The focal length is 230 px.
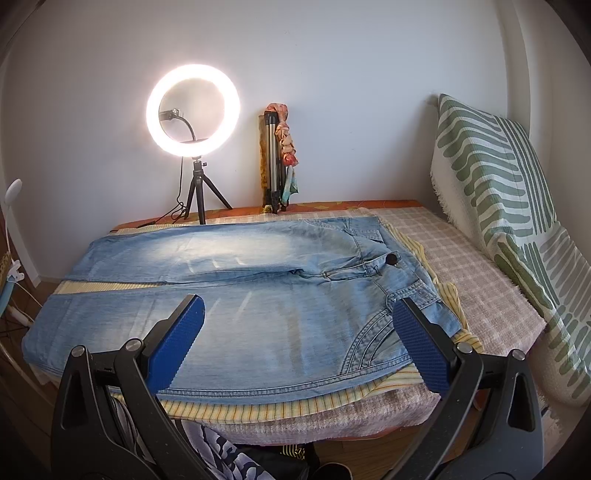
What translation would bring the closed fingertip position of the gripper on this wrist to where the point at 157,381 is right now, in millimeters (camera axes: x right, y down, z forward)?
(-50, 13, -73)

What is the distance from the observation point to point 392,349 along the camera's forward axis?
9.65 inches

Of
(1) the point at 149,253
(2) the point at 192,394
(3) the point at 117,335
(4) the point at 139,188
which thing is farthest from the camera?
(4) the point at 139,188

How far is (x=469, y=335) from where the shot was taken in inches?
9.98

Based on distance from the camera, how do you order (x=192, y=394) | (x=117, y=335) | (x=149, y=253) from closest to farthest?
1. (x=192, y=394)
2. (x=117, y=335)
3. (x=149, y=253)

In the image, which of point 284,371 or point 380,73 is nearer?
point 284,371

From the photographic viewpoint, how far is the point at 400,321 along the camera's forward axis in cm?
9.7

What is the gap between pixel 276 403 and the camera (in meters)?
0.21

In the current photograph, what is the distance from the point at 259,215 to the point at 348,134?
1.236ft

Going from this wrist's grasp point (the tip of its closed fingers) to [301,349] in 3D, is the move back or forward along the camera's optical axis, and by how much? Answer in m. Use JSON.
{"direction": "forward", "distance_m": 0.143}

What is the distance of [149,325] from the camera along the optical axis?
0.30m

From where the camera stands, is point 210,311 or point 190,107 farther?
point 190,107

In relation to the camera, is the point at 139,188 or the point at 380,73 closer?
the point at 380,73

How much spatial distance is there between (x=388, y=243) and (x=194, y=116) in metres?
0.61

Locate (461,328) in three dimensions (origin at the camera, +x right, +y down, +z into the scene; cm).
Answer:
(25.4, 14.1, 26.4)

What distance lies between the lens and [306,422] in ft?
0.64

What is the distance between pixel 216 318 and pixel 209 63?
2.200 feet

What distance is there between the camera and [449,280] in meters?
0.40

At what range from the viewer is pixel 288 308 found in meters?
0.34

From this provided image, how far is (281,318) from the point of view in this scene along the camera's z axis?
324 mm

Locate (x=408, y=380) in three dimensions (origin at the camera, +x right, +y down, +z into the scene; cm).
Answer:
(13.4, 17.3, 21.1)

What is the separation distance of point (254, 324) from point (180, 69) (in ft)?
1.99

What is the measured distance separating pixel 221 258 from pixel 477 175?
2.381ft

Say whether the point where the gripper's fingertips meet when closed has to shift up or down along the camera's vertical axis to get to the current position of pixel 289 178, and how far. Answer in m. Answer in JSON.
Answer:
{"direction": "up", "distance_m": 0.207}

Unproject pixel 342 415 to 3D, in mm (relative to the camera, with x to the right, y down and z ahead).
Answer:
(51, 203, 197)

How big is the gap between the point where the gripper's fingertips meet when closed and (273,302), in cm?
23.7

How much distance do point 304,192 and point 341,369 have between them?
0.59 metres
